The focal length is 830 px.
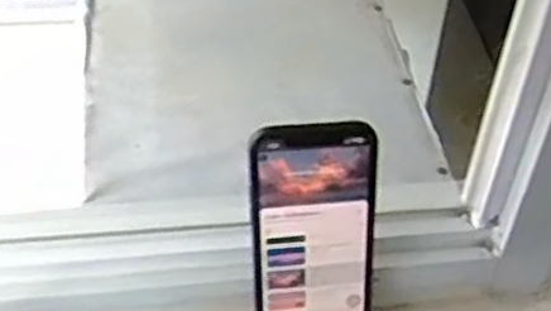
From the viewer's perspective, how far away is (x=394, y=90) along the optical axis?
0.791m

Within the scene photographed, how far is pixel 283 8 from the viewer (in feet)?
3.046

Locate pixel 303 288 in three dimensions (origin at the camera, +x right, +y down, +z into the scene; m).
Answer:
(0.018, 0.083, 0.511)

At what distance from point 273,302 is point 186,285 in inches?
2.18

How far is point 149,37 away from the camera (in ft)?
2.923

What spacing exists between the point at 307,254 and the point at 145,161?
296 millimetres

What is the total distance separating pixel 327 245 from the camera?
500 millimetres

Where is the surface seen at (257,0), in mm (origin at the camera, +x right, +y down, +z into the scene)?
(-19, -168, 934)

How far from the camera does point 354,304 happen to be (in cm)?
52.0

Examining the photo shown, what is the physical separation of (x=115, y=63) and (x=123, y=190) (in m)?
0.168

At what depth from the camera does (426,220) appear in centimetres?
54.2

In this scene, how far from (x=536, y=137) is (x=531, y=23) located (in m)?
0.065

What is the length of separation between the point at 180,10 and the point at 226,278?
48.2 cm

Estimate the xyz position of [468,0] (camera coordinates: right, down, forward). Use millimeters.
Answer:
(295, -235, 1281)

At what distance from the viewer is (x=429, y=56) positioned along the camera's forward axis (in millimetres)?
1319

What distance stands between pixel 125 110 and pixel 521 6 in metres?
0.440

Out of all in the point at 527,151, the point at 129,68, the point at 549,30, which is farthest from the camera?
the point at 129,68

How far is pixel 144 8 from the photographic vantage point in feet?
3.027

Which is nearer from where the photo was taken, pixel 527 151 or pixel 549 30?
pixel 549 30

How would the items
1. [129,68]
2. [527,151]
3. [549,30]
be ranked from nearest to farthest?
[549,30], [527,151], [129,68]

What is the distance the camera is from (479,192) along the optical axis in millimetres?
531
